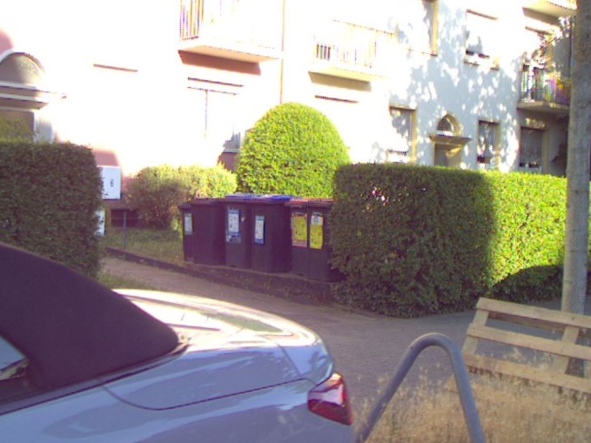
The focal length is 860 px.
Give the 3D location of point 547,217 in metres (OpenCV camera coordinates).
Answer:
(3.36, -0.06, 12.28)

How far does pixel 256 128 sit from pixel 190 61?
1.97m

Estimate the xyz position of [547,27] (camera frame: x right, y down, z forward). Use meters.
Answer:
(7.77, -5.89, 28.42)

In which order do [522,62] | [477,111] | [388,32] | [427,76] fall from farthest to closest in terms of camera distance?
[522,62] > [477,111] > [427,76] > [388,32]

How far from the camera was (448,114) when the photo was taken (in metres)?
25.3

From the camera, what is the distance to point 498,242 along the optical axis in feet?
37.8

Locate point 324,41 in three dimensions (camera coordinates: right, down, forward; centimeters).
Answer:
(66, -422, 2131)

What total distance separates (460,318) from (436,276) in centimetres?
72

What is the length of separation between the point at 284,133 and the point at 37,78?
4.81 m

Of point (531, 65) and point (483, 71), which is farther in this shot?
point (531, 65)

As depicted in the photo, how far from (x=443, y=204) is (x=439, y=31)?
14.4 m

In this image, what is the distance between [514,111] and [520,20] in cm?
265

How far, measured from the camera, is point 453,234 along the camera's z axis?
35.5ft

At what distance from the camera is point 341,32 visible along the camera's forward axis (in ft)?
65.6

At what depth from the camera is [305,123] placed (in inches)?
671

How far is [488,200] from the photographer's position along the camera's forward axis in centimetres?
1132

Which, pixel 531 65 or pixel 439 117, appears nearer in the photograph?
pixel 439 117

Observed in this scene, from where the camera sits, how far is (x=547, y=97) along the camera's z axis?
26.7 metres

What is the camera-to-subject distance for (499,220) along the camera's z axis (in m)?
11.5

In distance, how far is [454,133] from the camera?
24.6m

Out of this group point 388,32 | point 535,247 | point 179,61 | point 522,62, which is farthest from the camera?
point 522,62

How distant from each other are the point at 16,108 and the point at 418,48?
11817 millimetres

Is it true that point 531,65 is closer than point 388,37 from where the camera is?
No
